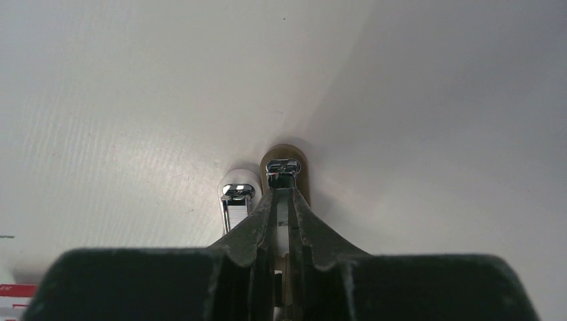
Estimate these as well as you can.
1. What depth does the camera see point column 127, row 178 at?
approximately 0.187 m
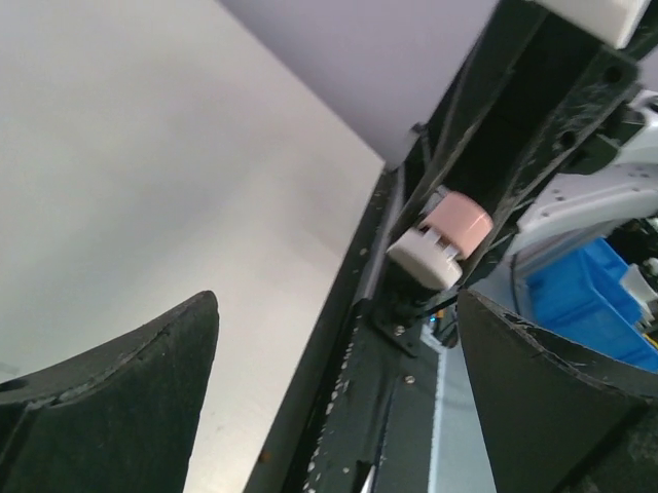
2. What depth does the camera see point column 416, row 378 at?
approximately 0.459 m
